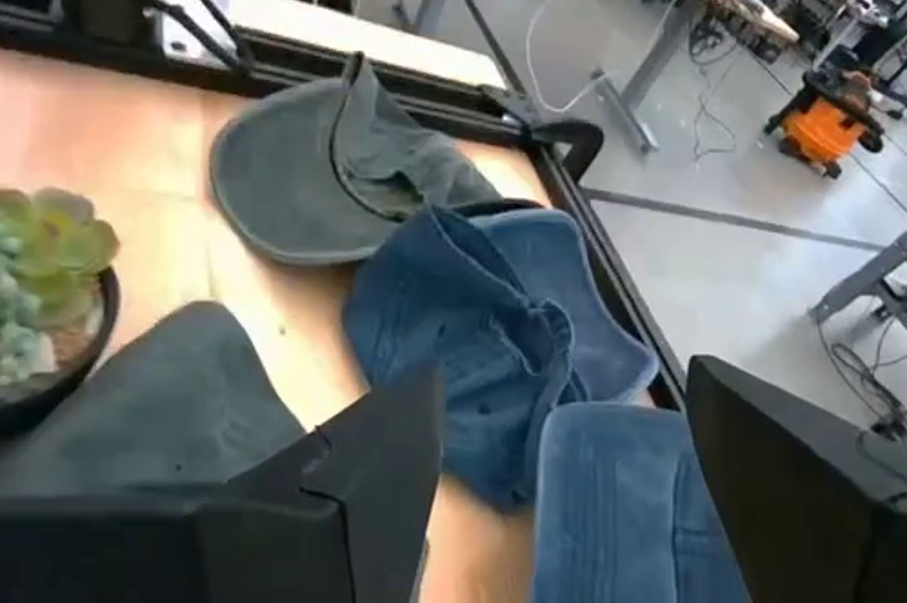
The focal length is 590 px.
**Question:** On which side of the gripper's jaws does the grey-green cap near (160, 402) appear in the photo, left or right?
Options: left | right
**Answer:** left

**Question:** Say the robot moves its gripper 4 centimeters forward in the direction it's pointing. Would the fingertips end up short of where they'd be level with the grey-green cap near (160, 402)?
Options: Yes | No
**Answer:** Yes

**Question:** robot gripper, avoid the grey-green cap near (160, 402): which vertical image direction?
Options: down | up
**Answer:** up

